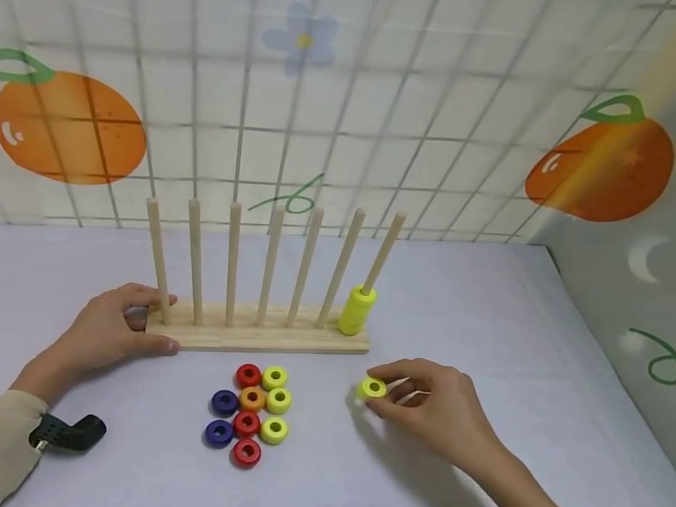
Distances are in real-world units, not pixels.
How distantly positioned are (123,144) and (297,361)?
338 mm

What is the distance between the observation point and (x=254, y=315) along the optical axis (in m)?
0.555

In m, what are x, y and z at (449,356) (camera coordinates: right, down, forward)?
(0.138, 0.145, 0.620)

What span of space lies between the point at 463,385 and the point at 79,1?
494 millimetres

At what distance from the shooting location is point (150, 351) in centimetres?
49.3

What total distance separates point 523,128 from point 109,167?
477 mm

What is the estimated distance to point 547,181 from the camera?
0.666 metres

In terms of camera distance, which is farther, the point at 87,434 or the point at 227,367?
the point at 227,367

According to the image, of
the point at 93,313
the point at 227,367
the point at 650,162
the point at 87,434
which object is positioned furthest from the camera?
the point at 650,162

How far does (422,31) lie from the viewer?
471 mm

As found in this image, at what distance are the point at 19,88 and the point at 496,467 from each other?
22.62 inches

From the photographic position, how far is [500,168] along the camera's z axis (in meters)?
0.646

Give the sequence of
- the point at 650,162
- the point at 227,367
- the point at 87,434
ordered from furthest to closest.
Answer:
the point at 650,162, the point at 227,367, the point at 87,434

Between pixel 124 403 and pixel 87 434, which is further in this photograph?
pixel 124 403

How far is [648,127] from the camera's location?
59.9cm

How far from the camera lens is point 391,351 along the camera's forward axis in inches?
24.17

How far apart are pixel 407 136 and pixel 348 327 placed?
0.833 feet

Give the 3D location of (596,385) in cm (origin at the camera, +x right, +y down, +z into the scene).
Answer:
(30.8, 17.9, 62.2)

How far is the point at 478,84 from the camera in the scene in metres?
0.535

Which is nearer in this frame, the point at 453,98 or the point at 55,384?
the point at 55,384

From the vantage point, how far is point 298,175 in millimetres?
600

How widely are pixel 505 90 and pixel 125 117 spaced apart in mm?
399

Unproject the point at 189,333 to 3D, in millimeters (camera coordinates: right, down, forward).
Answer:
(-170, 102, 528)
